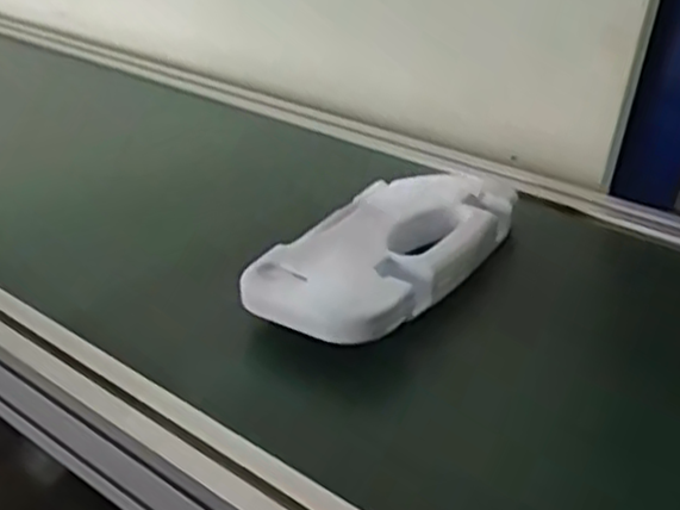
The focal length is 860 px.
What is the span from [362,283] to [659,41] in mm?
452

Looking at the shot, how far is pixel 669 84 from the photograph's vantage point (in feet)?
2.808

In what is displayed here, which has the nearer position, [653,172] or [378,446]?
[378,446]

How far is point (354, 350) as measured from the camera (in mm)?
584

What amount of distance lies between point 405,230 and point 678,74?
36.8cm

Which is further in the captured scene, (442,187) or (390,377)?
(442,187)

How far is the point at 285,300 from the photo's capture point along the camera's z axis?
60.5cm

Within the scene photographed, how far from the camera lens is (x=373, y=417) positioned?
576mm

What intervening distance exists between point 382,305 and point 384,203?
0.626 feet

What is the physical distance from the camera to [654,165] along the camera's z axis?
880 mm

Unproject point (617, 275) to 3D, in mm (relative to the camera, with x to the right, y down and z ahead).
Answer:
(318, 24, 975)

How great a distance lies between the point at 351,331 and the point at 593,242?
480 millimetres

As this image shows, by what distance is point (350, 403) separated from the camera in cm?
56.9

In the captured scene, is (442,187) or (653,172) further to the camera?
(653,172)

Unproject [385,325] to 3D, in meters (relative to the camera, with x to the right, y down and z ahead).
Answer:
(0.031, 0.049, 0.591)

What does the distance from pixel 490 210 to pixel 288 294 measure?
211 mm

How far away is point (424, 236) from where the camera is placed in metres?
0.689

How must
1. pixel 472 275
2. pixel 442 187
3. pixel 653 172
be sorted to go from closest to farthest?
1. pixel 472 275
2. pixel 442 187
3. pixel 653 172

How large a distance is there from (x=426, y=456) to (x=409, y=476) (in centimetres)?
1.9

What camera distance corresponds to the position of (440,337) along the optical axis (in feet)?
2.046

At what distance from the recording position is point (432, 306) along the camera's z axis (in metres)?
0.633

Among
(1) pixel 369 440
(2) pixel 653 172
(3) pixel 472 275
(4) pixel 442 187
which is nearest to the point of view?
(1) pixel 369 440

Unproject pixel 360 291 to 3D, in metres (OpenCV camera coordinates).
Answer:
(0.014, 0.025, 0.597)
